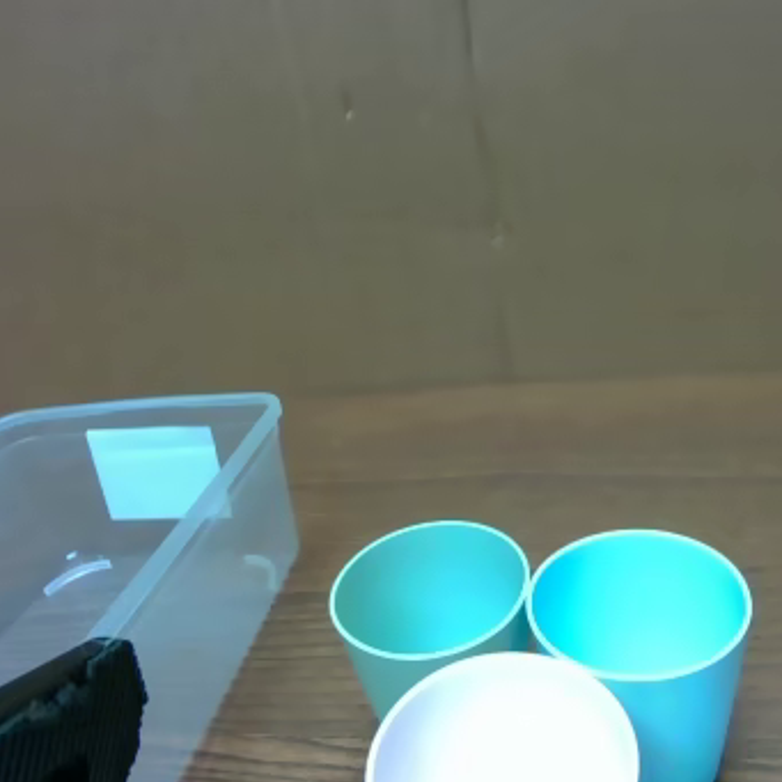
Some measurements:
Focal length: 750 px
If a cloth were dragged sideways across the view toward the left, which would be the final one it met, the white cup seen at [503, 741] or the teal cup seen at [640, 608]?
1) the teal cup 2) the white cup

2

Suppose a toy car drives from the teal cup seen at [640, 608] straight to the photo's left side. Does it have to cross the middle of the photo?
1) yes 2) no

1

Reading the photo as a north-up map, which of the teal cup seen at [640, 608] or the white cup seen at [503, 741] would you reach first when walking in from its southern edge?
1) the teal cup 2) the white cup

2

